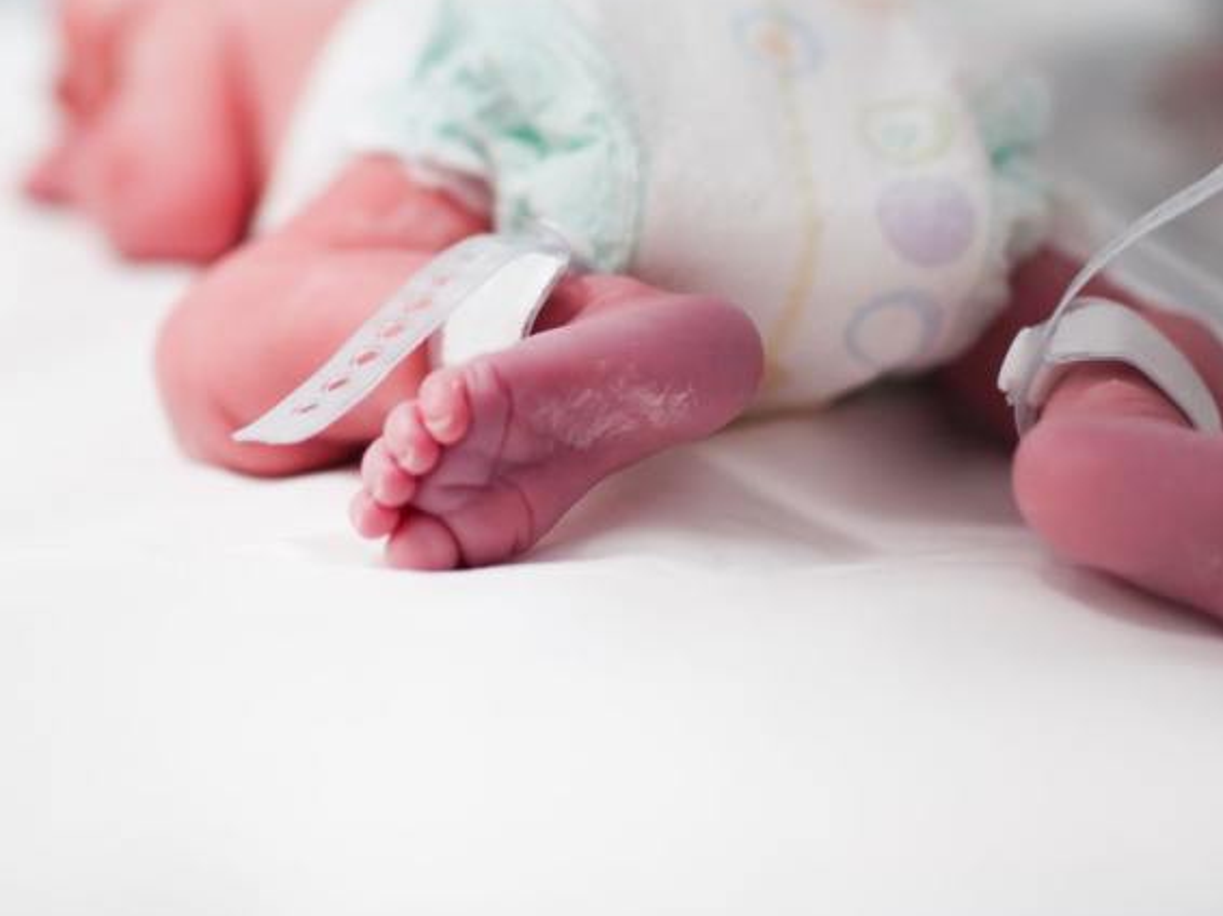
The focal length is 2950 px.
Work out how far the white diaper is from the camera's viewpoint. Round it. 52 cm
